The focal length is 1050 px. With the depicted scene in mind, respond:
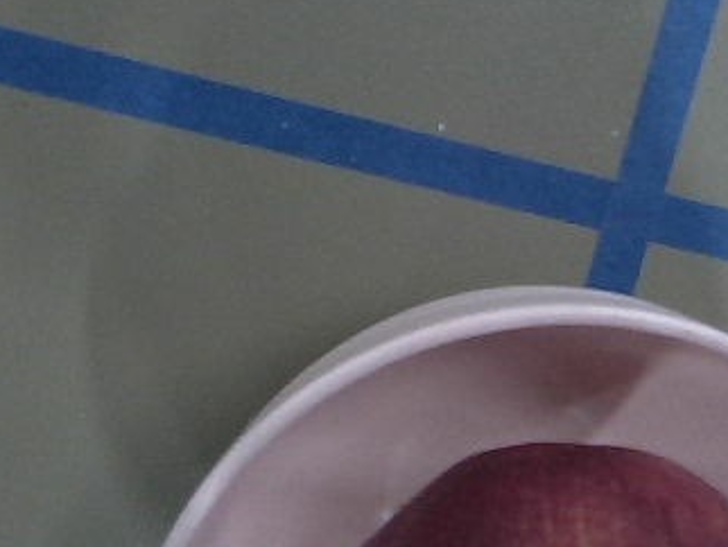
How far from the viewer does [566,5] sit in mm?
184

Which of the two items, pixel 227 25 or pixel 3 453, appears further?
pixel 3 453

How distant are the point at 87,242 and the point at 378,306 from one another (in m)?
0.054

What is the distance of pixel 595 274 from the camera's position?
199mm

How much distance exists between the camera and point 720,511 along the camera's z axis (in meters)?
0.155

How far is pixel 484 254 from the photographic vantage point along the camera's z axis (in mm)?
198

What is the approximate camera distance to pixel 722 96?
7.46 inches

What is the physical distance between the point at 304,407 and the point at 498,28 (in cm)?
7.6

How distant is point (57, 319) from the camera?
201 millimetres

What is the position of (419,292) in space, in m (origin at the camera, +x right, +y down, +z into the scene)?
(0.011, 0.004, 0.200)

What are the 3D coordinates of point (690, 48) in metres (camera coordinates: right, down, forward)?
(0.060, -0.042, 0.187)

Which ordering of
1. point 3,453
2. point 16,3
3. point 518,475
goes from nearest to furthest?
point 518,475 < point 16,3 < point 3,453

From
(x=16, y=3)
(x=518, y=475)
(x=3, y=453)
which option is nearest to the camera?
(x=518, y=475)

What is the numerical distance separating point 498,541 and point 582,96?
0.276ft

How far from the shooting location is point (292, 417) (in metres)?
0.162

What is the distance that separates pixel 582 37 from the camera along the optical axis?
186mm

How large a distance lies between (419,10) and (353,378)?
67mm

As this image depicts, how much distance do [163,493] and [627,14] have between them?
0.126 metres

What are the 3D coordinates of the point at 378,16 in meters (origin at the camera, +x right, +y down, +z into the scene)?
(0.002, -0.046, 0.185)

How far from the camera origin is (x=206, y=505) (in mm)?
159

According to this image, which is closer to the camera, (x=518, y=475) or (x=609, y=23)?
(x=518, y=475)

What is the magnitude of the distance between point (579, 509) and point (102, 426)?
0.098 m

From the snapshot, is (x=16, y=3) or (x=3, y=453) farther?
(x=3, y=453)
